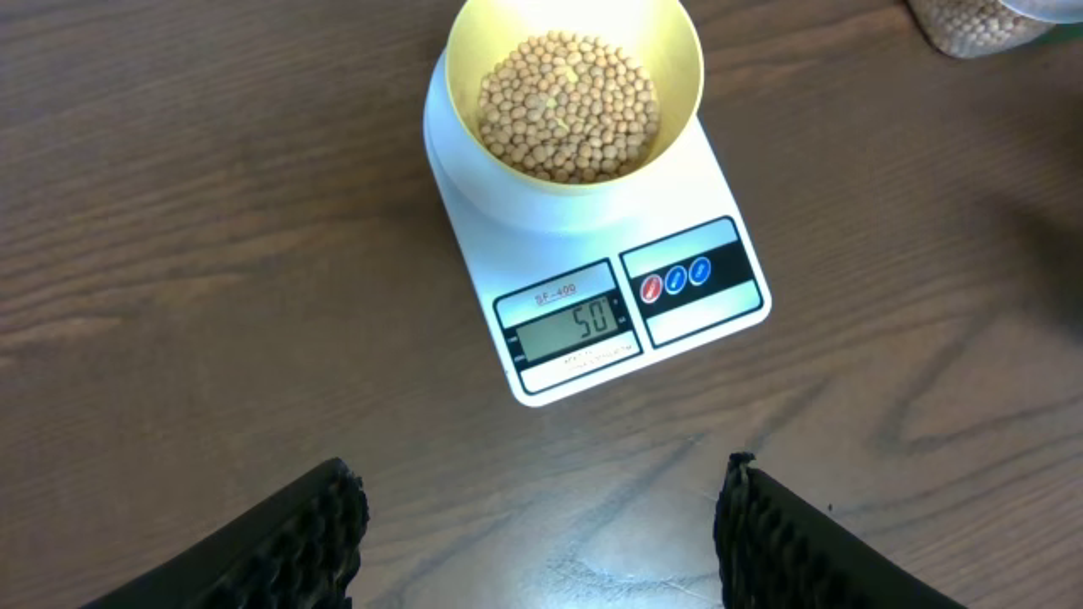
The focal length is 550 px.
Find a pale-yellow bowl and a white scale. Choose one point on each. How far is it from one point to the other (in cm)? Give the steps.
Pale-yellow bowl: at (645, 26), depth ≈ 27.8 cm
White scale: at (618, 276), depth ≈ 29.8 cm
Difference across the image ≈ 12.7 cm
Depth difference = 29.8 − 27.8 = 2.0 cm
Total distance = √(difference across the image² + depth difference²) = √(12.7² + 2.0²) = 12.9 cm
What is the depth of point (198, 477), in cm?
29.4
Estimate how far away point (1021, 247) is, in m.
0.33
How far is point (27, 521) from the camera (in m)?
0.29
